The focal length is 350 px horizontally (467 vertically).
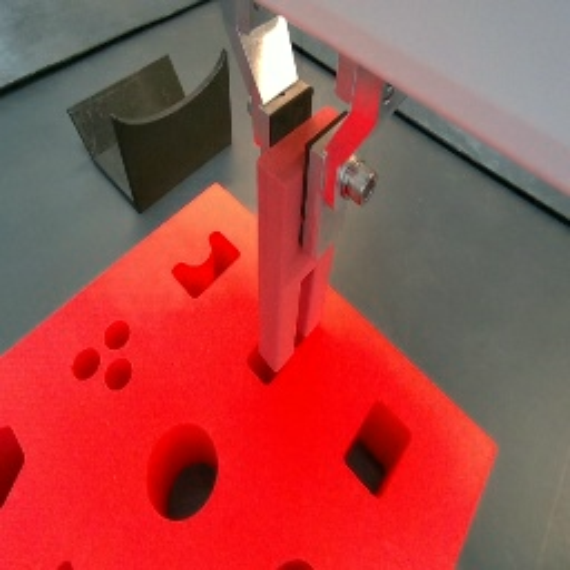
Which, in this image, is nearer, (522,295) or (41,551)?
(41,551)

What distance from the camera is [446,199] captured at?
35.3 cm

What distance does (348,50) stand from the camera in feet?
0.253

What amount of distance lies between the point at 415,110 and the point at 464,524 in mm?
352

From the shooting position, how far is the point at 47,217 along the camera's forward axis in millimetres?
316

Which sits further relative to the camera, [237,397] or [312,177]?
[237,397]

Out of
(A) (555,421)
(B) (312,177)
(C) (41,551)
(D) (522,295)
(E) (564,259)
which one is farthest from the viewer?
(E) (564,259)

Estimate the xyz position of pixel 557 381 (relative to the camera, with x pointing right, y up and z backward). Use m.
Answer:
(0.212, -0.054, -0.262)

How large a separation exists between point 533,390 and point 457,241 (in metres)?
0.115

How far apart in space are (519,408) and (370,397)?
136 millimetres

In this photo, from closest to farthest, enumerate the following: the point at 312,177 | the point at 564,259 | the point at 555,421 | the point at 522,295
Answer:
the point at 312,177
the point at 555,421
the point at 522,295
the point at 564,259

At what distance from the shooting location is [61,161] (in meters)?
0.353

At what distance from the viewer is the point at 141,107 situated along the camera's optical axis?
370mm

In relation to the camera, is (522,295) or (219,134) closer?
(522,295)

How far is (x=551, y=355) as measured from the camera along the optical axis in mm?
273

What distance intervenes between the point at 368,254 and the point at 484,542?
17.8 cm

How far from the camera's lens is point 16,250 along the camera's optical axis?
296mm

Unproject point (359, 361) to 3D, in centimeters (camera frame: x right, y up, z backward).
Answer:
(4.8, -3.3, -20.6)

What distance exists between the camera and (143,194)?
31.7 centimetres

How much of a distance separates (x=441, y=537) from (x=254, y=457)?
0.308ft

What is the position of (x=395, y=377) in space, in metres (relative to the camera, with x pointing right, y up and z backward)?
(0.068, -0.039, -0.202)

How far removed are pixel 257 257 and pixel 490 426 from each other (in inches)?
7.35

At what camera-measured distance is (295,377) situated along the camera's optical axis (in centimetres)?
19.9
